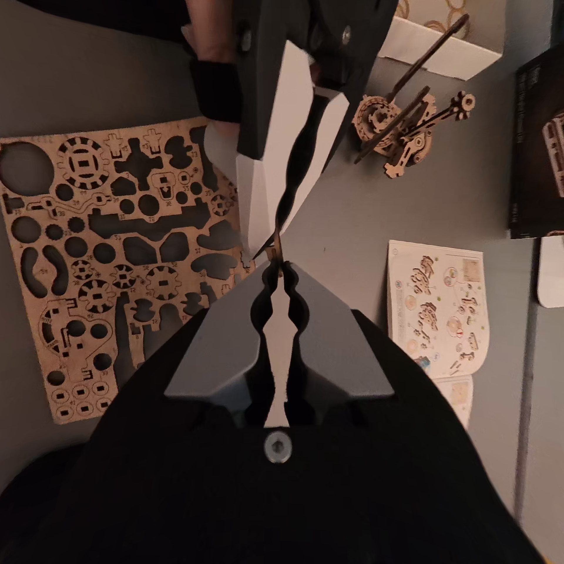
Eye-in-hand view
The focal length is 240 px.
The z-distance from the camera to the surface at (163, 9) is 15 centimeters.
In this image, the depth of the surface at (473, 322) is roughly 27 centimeters.
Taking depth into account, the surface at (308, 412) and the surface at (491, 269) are 28 centimeters apart.
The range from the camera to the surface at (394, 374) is 7 centimeters.
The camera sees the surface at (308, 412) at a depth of 22 centimeters.
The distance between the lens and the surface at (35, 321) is 15 centimeters.
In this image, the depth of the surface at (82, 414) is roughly 16 centimeters.
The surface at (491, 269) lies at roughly 29 centimeters from the camera.
